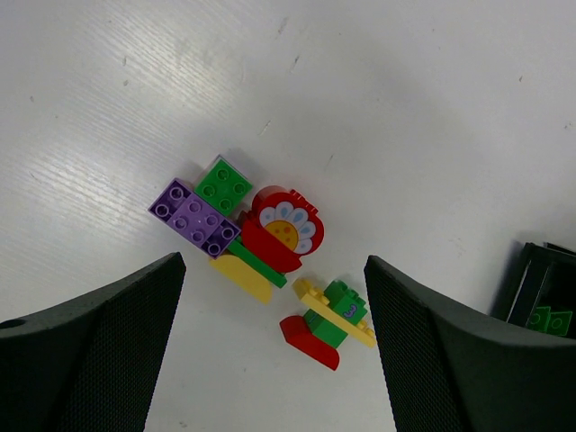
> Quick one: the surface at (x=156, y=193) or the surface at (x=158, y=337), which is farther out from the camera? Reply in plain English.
The surface at (x=156, y=193) is more distant.
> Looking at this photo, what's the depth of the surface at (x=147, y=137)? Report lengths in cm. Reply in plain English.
Maybe 27.6 centimeters.
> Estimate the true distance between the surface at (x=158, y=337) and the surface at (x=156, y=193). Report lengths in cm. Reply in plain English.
That's roughly 18.6 centimeters.
